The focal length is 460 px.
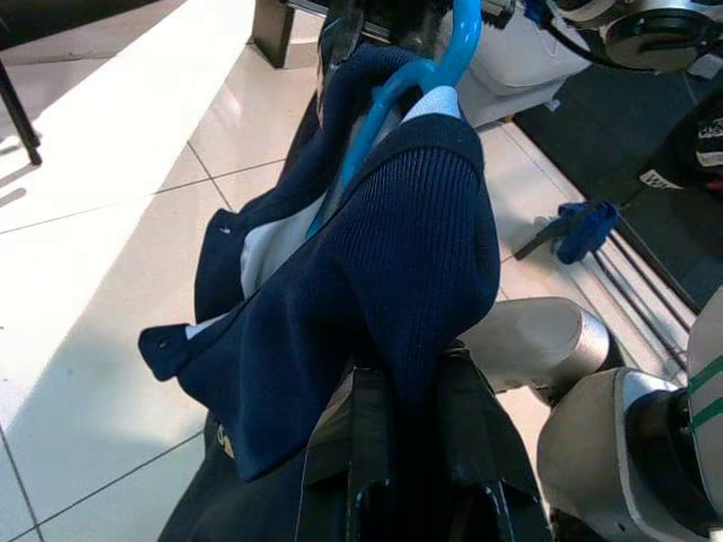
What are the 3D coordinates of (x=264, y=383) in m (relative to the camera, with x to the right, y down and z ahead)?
(-0.025, 0.029, 0.119)

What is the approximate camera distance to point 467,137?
0.077 metres

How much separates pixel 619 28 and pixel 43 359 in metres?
0.907

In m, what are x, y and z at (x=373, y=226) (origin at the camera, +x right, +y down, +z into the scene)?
(0.002, -0.008, 0.080)

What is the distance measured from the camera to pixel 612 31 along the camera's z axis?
1.035 feet

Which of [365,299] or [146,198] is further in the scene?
[146,198]

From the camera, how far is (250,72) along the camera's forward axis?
4.142ft

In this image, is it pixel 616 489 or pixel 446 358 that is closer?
pixel 446 358

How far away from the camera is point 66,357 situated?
78.0cm

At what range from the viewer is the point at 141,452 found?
2.479 ft

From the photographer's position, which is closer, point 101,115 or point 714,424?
point 714,424

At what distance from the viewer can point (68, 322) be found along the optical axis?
0.805 metres

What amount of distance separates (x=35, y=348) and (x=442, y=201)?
0.908m

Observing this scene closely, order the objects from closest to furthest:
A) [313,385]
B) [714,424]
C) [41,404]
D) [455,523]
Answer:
[455,523] → [313,385] → [714,424] → [41,404]

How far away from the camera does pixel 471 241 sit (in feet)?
0.245

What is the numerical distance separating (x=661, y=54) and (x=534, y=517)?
0.369m

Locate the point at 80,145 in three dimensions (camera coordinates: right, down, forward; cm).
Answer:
(-59.5, -26.9, 96.1)

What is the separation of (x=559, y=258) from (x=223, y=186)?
95.0cm

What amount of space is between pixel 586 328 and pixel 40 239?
0.928 metres

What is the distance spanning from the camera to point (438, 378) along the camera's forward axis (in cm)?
7.5

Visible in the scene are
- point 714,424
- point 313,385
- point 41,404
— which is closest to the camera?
point 313,385

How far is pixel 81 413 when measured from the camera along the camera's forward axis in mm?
750

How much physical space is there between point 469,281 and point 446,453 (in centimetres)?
2.7
